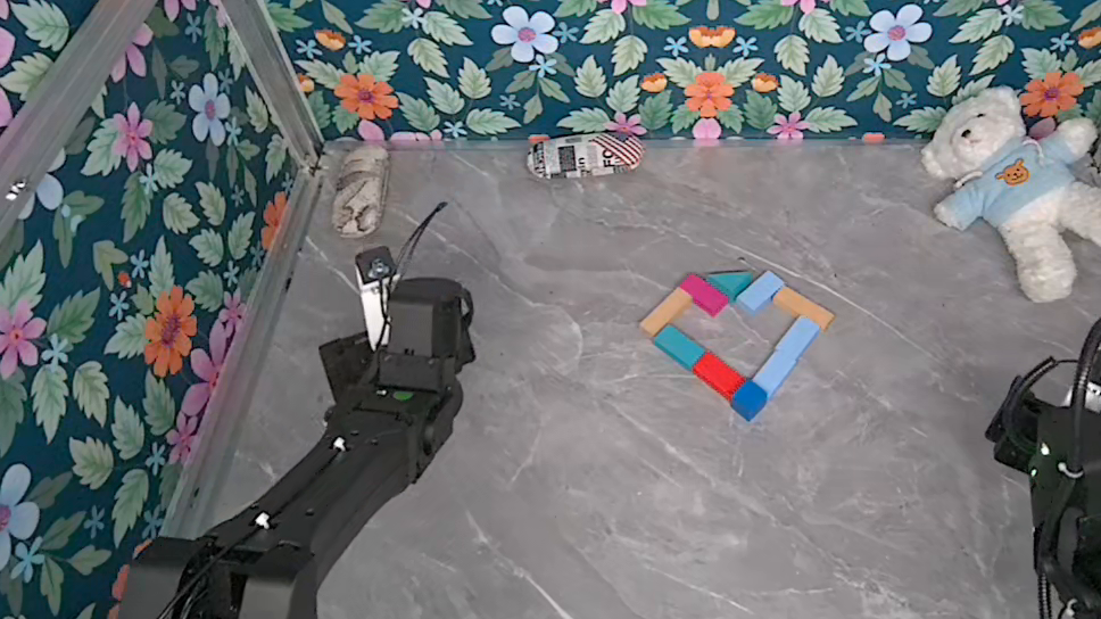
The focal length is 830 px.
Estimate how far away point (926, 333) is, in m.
1.029
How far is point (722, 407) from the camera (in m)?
0.966
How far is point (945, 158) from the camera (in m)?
1.152
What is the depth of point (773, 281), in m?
1.055
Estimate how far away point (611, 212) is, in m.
1.157
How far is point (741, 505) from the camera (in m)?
0.893
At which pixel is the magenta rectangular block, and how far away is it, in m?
(705, 296), 1.050 m
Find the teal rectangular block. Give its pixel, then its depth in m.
(673, 340), 1.017 m
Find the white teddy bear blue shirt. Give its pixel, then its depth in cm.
(1012, 175), 107.7 cm
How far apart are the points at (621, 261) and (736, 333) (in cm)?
18.3
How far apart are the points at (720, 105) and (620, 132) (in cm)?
15.5
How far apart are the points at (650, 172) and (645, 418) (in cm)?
38.2
